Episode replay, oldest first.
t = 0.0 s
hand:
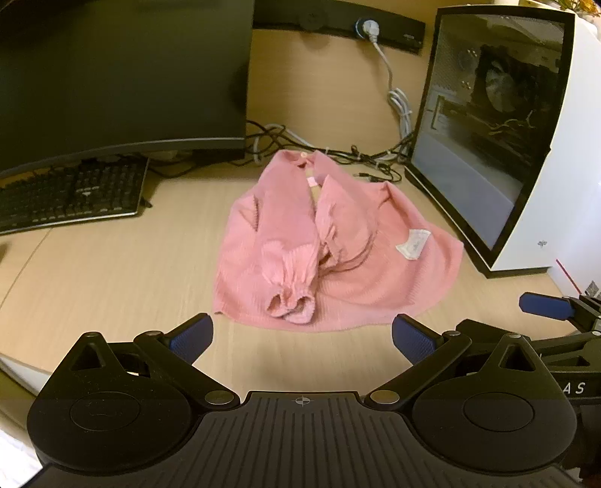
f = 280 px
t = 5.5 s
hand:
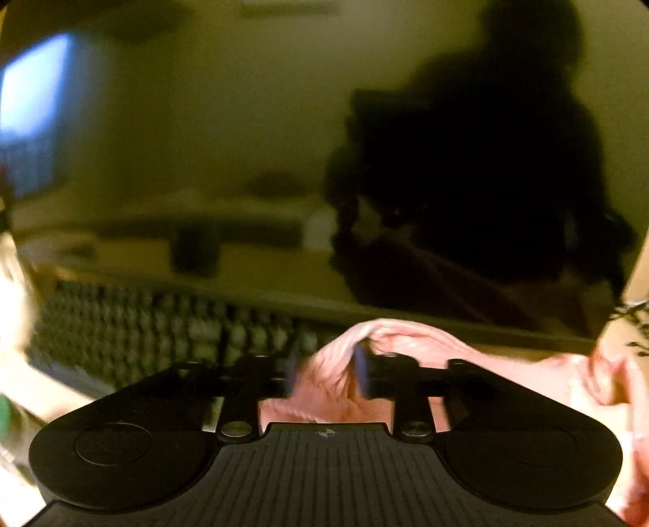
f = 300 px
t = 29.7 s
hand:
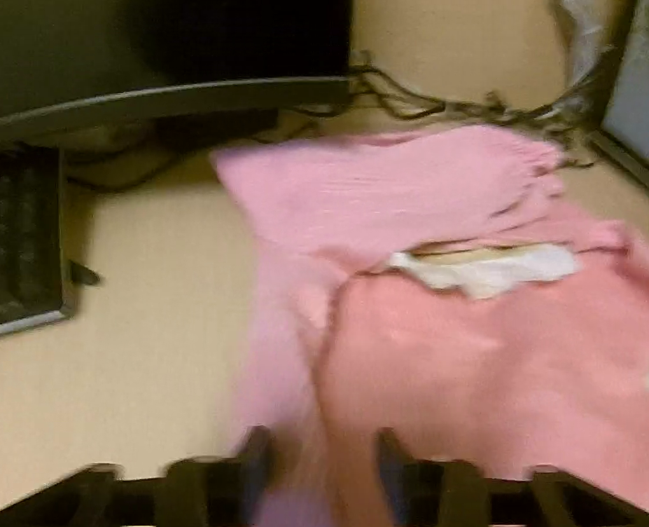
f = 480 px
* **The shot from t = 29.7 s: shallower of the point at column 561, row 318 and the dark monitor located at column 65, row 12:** The dark monitor located at column 65, row 12.
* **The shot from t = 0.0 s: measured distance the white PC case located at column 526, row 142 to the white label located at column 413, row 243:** 9in.
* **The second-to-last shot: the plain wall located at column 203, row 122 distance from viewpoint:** 6in.
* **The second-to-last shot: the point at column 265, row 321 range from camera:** 9in.
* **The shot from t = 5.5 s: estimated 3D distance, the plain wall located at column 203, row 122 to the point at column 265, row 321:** 6in.
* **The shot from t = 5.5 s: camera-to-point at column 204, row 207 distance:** 8in.
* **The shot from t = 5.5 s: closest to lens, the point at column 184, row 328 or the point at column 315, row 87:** The point at column 315, row 87.
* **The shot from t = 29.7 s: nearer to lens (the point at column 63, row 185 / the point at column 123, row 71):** The point at column 123, row 71.
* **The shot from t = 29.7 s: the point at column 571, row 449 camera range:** 7in.
